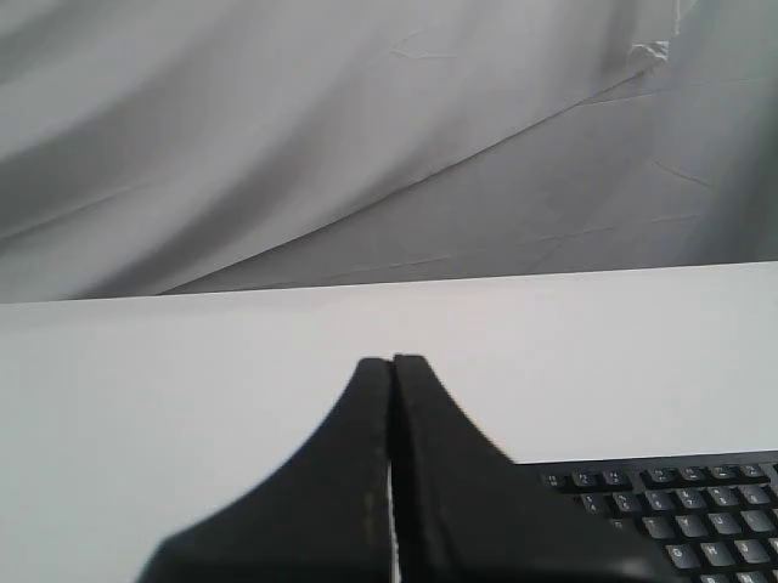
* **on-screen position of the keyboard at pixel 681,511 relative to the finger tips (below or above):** below
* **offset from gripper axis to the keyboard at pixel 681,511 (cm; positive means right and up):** 11, -10
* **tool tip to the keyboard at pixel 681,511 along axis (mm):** 80
